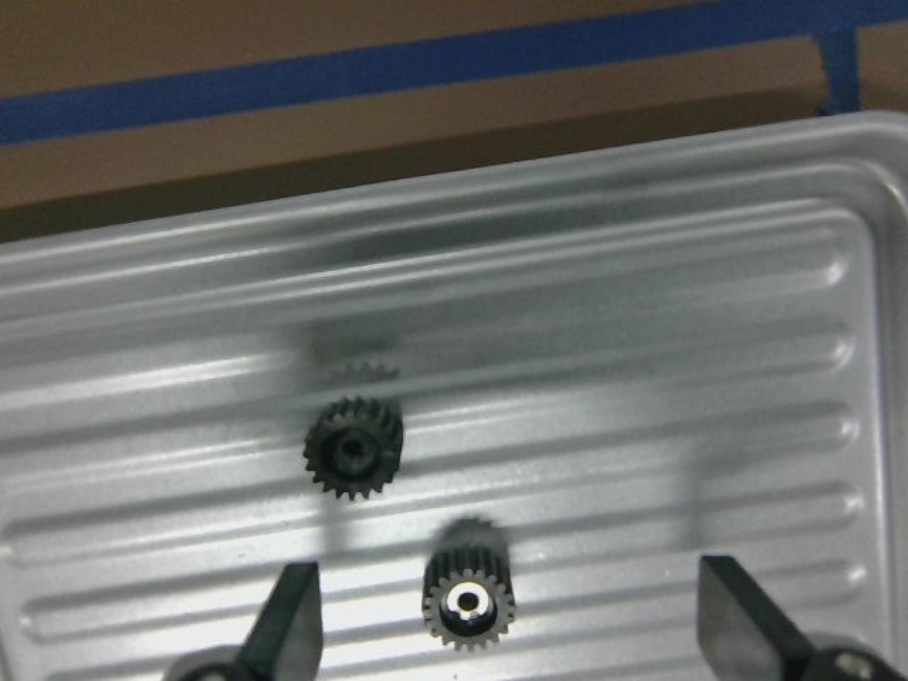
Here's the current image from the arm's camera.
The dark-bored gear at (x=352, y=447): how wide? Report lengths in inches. It's about 0.8 inches across.
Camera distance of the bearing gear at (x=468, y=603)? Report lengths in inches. Depth: 6.0 inches.
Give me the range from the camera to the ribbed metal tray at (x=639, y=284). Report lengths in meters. About 0.149 meters from the camera.
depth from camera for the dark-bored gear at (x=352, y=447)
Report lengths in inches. Roughly 5.7 inches.
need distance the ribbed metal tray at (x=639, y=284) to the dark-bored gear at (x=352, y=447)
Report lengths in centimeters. approx 7.4 centimeters
